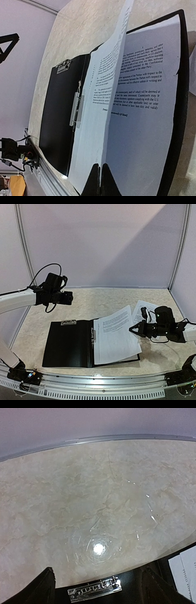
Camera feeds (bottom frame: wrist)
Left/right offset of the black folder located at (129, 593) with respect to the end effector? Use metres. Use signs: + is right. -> 0.06
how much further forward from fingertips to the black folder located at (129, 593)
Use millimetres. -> 67
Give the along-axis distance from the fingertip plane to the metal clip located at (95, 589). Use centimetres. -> 7
